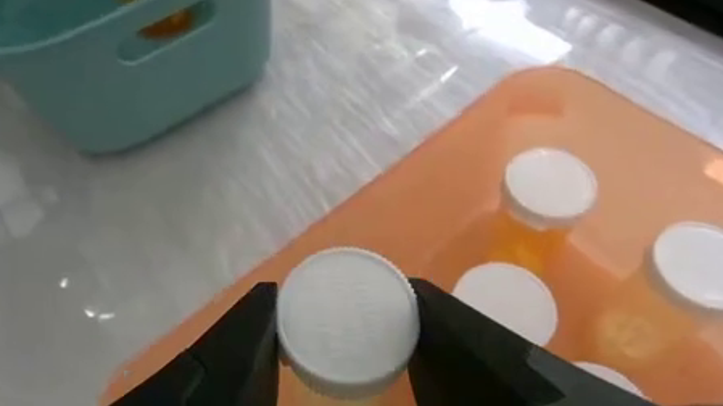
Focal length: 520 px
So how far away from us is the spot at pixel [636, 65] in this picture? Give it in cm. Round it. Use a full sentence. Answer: Measured from the camera, the spot at pixel [636, 65] is 28 cm away.
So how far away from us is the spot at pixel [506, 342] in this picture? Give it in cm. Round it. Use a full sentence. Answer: Measured from the camera, the spot at pixel [506, 342] is 8 cm away.
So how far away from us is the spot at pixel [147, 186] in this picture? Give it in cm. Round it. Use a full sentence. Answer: Measured from the camera, the spot at pixel [147, 186] is 25 cm away.
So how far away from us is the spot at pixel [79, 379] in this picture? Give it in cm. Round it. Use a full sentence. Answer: Measured from the camera, the spot at pixel [79, 379] is 19 cm away.
